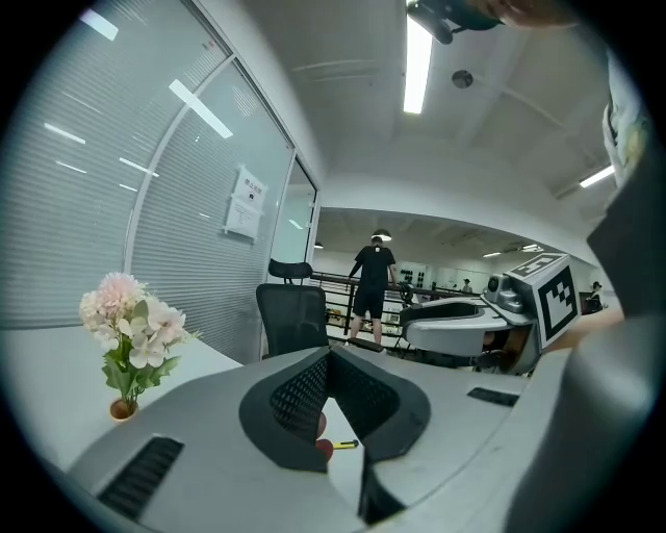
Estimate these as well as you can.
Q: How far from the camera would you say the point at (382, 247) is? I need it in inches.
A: Relative to the camera, the point at (382, 247) sits at a depth of 90.7 in.
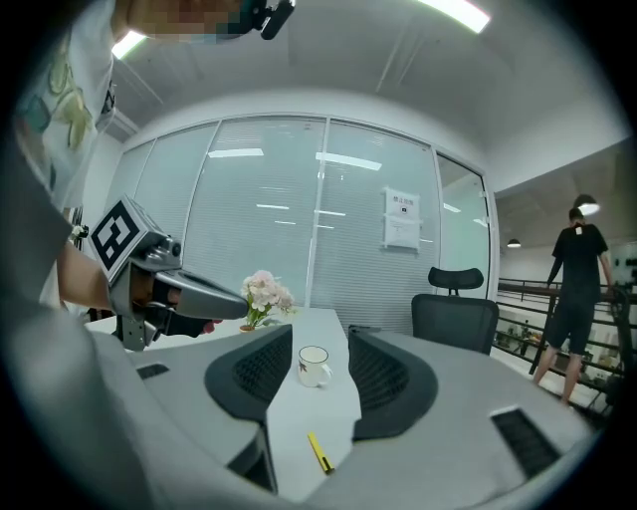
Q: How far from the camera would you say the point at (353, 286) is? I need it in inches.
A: Relative to the camera, the point at (353, 286) sits at a depth of 43.0 in.
